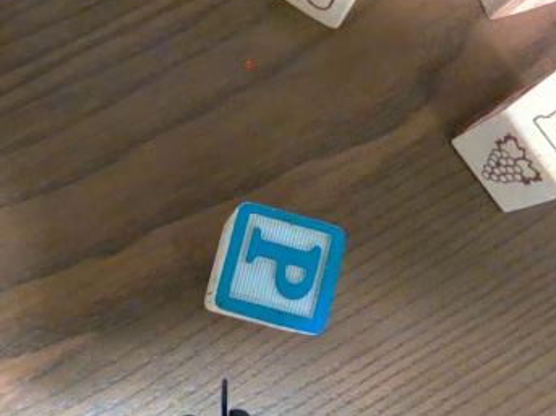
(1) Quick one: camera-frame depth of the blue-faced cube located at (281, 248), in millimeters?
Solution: roughly 137 mm
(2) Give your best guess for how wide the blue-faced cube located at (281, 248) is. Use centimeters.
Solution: roughly 3 cm
